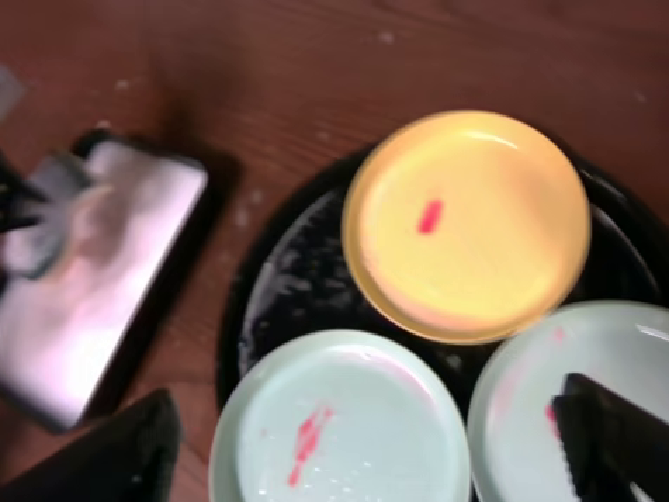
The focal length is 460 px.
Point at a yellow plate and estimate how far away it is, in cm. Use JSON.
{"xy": [467, 224], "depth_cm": 36.7}
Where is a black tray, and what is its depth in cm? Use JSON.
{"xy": [295, 295], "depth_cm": 39.7}
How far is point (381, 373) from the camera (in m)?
0.347
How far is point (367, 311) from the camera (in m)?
0.375
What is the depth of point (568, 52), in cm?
41.1
